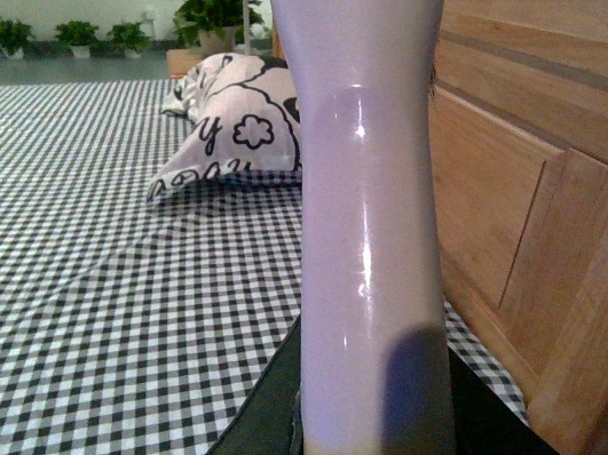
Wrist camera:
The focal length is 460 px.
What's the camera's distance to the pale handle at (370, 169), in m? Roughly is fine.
0.07 m
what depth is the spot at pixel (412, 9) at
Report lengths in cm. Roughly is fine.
8 cm
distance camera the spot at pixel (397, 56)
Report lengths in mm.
81 mm
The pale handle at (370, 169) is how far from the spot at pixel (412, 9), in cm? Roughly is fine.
3 cm
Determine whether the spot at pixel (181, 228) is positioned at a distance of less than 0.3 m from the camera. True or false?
False
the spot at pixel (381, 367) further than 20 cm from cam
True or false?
False
